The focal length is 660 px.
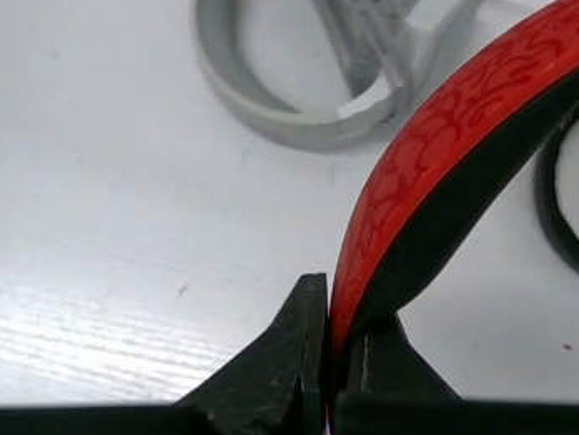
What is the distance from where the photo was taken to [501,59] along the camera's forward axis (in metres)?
0.106

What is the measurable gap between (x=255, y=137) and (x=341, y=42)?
95 millimetres

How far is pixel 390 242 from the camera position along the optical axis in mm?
108

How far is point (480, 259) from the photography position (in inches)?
18.33

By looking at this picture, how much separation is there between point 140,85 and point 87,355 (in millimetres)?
191

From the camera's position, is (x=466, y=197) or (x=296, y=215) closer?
(x=466, y=197)

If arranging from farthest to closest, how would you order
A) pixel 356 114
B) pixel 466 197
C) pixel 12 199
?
pixel 12 199
pixel 356 114
pixel 466 197

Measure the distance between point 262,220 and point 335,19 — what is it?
0.161 m

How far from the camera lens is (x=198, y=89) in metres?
0.489

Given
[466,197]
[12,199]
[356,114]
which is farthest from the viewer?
[12,199]

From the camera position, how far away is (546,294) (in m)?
0.461

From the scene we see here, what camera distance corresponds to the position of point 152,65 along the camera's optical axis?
1.614ft

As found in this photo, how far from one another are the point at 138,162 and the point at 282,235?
0.366 feet

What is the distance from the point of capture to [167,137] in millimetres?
478

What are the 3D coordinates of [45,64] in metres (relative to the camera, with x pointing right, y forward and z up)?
(-0.171, 0.487, 0.108)

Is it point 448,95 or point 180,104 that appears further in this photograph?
point 180,104

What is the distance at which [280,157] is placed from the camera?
47.9 cm

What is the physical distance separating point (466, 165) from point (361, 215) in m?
0.023

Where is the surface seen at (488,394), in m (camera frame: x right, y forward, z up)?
(0.138, 0.440, -0.123)

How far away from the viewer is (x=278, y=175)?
47.5cm

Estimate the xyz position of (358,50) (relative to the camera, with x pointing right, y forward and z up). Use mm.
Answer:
(47, 435, 111)

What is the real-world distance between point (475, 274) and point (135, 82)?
0.281 metres

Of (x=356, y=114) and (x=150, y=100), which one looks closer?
(x=356, y=114)
